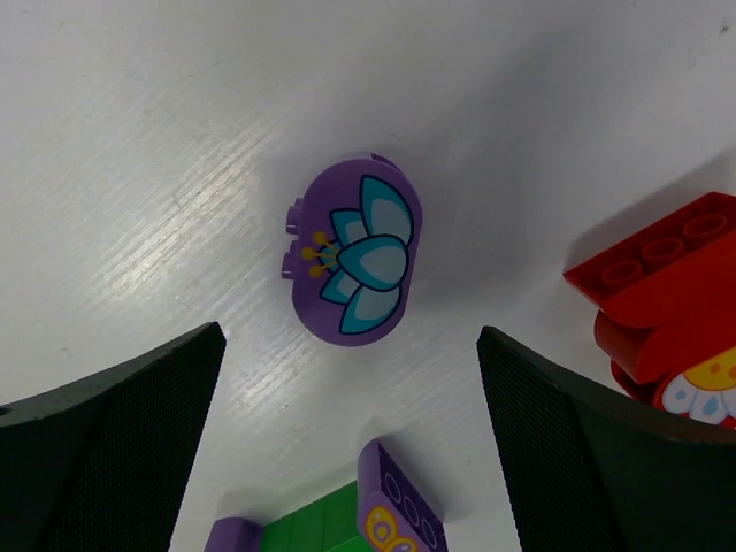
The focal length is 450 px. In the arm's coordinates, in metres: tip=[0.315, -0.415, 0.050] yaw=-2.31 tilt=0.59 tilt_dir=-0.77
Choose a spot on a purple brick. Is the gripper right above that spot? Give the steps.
Purple brick: at (384, 485)
Spot straight below the gripper: (348, 327)
Error right in the picture ≈ 0.014 m
Error up in the picture ≈ -0.076 m
Picture right, in the arm's axes = (cos(yaw), sin(yaw)) = (cos(-2.31), sin(-2.31)) = (-0.674, -0.739)
Picture up, in the arm's axes = (-sin(yaw), cos(yaw)) = (0.739, -0.674)
Move = error right * picture right + error up * picture up = 0.014 * (-0.674, -0.739) + (-0.076) * (0.739, -0.674) = (-0.066, 0.041) m
Target = tip + move = (0.315, -0.415) + (-0.066, 0.041) = (0.249, -0.374) m
Length of the move = sqrt((-0.066)^2 + 0.041^2) = 0.078 m
Lined up (within 0.02 m)? 0.078 >= 0.02, so no
